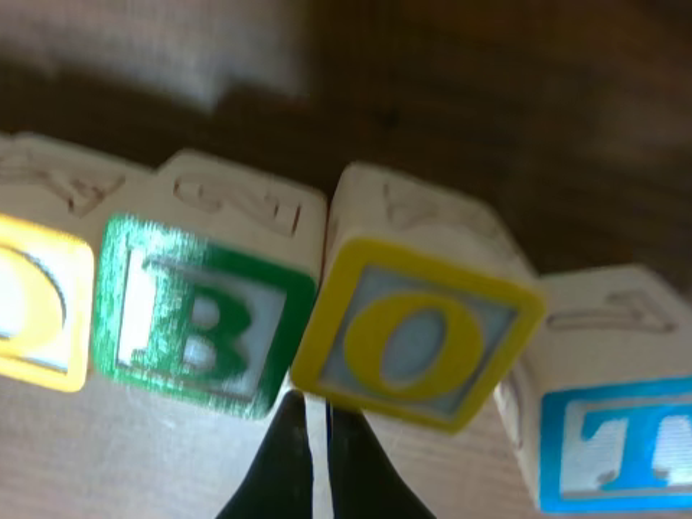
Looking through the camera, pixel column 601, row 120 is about 8.4 cm away.
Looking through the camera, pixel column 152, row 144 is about 8.6 cm away.
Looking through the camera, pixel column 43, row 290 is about 6.5 cm away.
